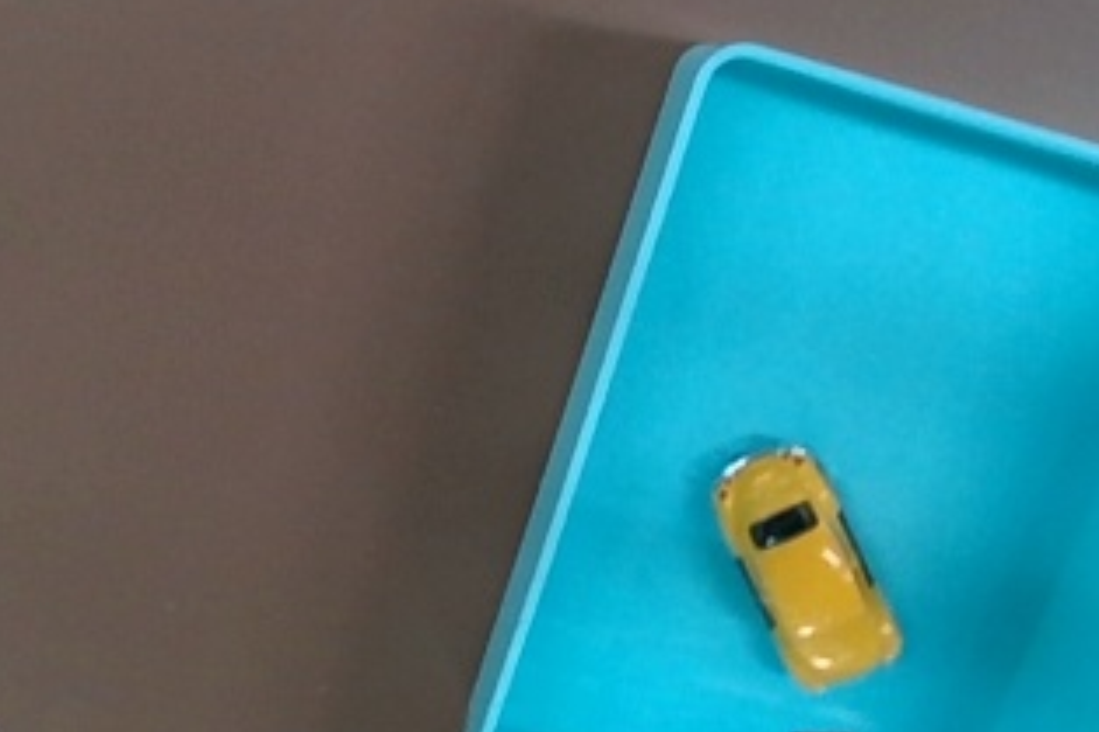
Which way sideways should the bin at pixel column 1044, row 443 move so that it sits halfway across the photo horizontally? Left
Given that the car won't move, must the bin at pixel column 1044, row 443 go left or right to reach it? Left
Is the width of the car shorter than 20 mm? No
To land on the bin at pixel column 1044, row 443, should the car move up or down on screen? Up
